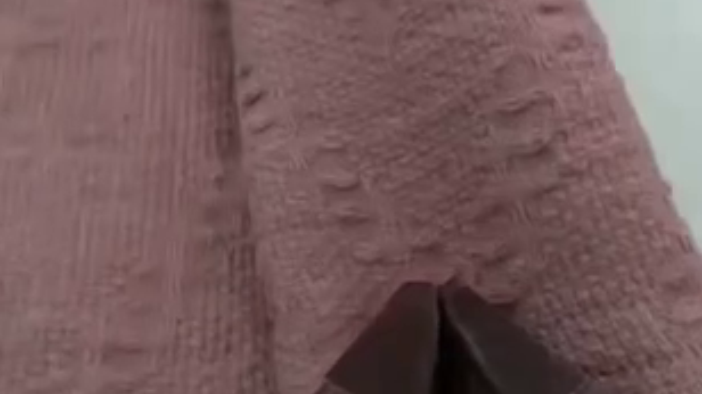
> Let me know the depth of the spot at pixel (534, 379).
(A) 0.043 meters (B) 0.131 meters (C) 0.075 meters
C
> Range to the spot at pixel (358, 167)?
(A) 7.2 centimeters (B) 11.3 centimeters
B
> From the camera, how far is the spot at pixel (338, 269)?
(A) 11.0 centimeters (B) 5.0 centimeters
A
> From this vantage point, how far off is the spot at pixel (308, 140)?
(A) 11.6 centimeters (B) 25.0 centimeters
A
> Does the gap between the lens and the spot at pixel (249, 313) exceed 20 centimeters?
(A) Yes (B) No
B
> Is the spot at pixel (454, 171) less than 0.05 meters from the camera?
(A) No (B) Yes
A
